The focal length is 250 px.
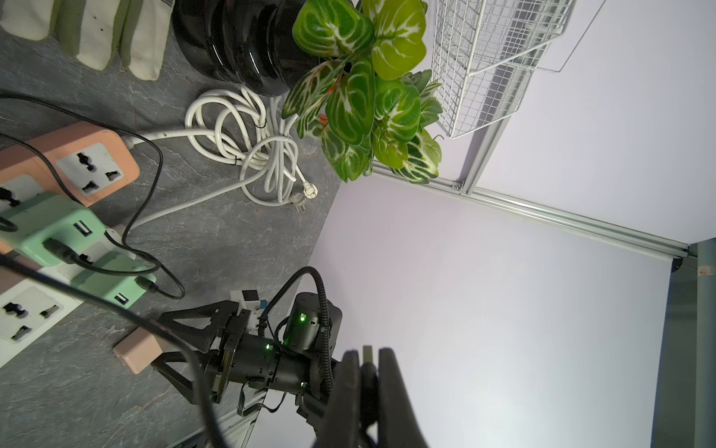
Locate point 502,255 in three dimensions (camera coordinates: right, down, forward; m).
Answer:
(0.413, 0.096, 0.733)

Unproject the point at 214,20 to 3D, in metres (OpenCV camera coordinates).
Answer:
(-0.149, -0.190, 0.254)

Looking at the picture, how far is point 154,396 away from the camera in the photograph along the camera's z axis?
1.224 ft

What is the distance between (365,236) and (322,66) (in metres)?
0.655

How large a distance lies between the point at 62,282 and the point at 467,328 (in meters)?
0.765

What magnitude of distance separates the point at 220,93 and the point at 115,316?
0.926ft

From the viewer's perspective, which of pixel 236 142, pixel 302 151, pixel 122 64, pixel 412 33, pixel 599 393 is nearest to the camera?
pixel 412 33

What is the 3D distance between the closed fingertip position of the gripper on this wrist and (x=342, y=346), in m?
0.705

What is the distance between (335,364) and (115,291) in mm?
238

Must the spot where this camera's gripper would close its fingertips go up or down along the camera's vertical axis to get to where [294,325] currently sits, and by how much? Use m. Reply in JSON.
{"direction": "down", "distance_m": 0.070}

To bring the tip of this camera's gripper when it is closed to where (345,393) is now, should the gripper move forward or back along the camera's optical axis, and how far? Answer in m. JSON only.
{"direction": "back", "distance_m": 0.023}

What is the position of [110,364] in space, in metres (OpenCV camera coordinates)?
(-0.302, 0.162, 0.301)

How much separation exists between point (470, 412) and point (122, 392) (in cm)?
71.4

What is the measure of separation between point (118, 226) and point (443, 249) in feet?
2.343

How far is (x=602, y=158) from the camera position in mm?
506

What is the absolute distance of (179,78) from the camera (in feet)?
0.937

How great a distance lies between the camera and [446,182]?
2.621ft

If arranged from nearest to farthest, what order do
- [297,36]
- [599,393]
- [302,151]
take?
[297,36], [302,151], [599,393]

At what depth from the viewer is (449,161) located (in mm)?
720

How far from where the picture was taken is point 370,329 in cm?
73.0

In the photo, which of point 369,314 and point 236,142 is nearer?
point 236,142

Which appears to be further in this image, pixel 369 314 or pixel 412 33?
pixel 369 314

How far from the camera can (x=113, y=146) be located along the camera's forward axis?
0.734 ft

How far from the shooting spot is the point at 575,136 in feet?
1.593

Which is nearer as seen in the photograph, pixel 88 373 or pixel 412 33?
pixel 412 33

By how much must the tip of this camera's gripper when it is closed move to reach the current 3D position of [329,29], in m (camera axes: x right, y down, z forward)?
(-0.019, -0.158, 0.055)

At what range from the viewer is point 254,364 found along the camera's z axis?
0.299 metres
